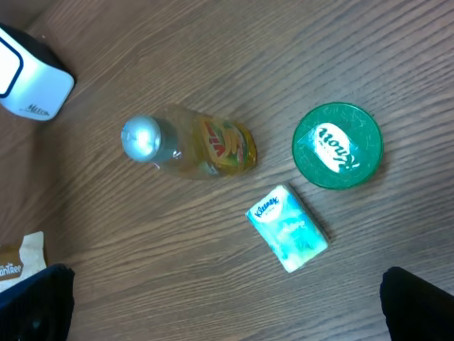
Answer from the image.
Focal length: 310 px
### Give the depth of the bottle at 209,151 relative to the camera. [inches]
Approx. 9.6 in

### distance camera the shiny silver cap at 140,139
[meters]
Approx. 0.197 m

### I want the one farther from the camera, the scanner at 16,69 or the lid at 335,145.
The scanner

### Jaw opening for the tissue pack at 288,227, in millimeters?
Approx. 51 mm

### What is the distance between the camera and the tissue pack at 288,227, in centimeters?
Approx. 29.6 cm

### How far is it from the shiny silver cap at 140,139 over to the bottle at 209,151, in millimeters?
Approx. 62 mm

